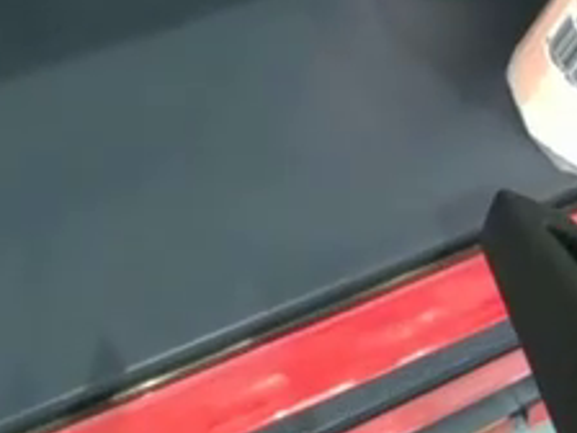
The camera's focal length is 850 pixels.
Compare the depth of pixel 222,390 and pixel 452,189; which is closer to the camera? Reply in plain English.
Pixel 222,390 is nearer.
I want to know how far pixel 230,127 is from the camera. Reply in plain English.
Roughly 369 mm from the viewpoint.
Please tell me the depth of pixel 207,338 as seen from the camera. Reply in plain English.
Close to 322 mm.
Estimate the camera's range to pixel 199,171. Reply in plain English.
357 mm.
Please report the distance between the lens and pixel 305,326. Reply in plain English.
About 334 mm from the camera.
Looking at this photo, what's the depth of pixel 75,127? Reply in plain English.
About 354 mm from the camera.
